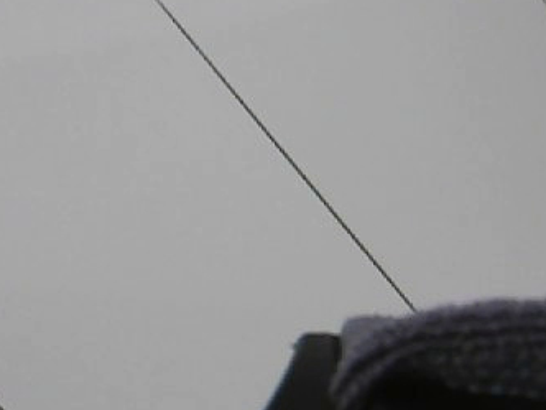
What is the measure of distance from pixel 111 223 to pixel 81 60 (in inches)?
7.08

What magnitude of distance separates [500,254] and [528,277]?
47 mm

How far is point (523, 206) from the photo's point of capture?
3.233 feet

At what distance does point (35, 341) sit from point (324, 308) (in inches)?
11.78

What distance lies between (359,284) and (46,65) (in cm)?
41.4

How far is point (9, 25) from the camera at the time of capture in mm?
886

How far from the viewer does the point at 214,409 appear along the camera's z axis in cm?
85.7

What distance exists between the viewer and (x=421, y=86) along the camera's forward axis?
97.7cm

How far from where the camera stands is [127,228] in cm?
88.0

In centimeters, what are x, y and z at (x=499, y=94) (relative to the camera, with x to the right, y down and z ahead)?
(28.4, -13.9, 99.8)

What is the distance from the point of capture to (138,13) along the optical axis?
3.007 feet

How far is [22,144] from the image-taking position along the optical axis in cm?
87.1

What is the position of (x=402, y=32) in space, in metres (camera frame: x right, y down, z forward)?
(0.158, -0.212, 0.982)

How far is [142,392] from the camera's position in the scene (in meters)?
0.849

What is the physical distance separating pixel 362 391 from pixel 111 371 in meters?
0.785

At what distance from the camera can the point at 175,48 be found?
92.0 centimetres

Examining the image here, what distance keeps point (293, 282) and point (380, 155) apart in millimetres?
185

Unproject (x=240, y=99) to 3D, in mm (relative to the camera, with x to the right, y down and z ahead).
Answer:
(-36, -120, 930)
